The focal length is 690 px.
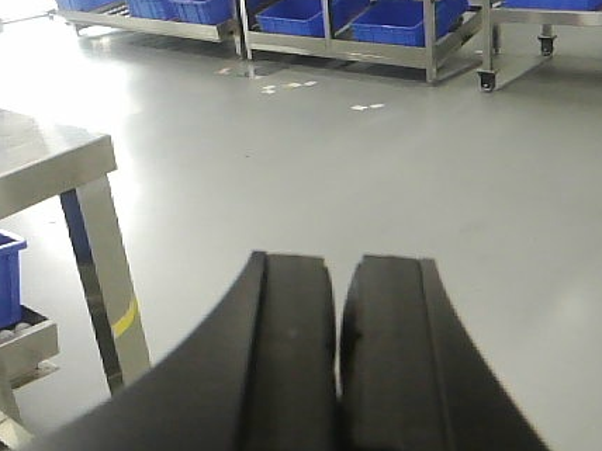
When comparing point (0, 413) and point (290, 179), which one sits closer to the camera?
point (0, 413)

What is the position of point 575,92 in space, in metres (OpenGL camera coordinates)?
(1.148, 0.555, -2.822)

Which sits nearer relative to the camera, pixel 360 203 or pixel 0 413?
pixel 0 413

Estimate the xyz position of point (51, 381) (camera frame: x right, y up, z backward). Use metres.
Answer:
(-0.522, -0.324, -1.525)

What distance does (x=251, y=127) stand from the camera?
2.83 m

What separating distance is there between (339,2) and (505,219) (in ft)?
6.42

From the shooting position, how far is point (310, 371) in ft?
0.30

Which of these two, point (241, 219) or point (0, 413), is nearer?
point (0, 413)

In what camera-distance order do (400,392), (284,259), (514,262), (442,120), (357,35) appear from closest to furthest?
(400,392) < (284,259) < (514,262) < (442,120) < (357,35)

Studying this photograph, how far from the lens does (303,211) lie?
6.903 ft

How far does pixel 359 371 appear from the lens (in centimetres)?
8.8

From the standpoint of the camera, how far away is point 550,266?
5.602ft

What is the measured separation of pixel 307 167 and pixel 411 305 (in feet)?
7.55

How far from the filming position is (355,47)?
3.29 meters

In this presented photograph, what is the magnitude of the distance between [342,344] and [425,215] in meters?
1.93

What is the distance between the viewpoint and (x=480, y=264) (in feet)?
5.73

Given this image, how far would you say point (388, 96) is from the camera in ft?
9.92

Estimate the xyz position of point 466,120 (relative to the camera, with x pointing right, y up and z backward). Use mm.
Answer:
(647, 410, -2656)

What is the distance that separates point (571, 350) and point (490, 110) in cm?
149.5

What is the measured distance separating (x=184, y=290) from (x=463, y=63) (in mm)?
2167

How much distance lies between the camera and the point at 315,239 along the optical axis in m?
1.94

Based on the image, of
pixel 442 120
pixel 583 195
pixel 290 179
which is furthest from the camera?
pixel 442 120

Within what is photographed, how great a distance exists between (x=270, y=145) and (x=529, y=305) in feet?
4.32
